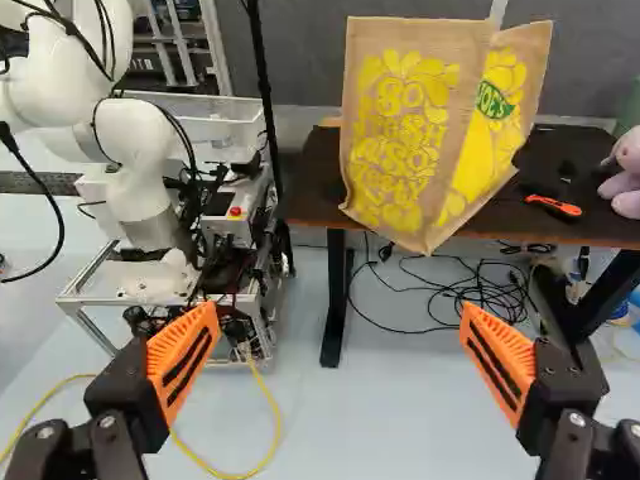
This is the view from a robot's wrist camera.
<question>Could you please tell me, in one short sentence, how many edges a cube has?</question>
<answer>A cube has twelve edges.</answer>
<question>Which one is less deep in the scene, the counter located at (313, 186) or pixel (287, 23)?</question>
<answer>The counter located at (313, 186) is closest.</answer>
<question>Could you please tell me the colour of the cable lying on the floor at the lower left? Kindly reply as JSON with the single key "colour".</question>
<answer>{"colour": "yellow"}</answer>
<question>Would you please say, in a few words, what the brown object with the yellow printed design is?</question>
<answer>A shopping bag</answer>
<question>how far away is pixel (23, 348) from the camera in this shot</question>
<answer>110.0 cm, roughly.</answer>
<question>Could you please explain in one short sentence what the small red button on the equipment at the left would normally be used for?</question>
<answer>It looks like an emergency stop button, which is normally used to halt a machine quickly.</answer>
